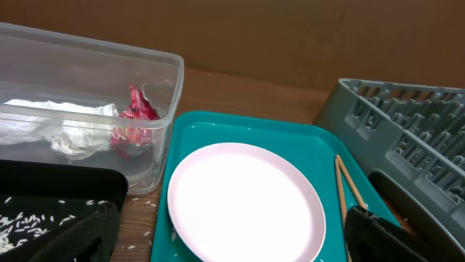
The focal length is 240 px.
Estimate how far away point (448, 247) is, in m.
0.289
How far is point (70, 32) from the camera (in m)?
0.537
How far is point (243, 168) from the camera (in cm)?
33.4
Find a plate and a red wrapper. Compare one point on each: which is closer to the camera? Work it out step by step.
Plate: at (245, 207), depth: about 28.4 cm
Red wrapper: at (129, 138), depth: about 22.5 cm
Depths: 22.5 < 28.4
Closer to the camera: red wrapper
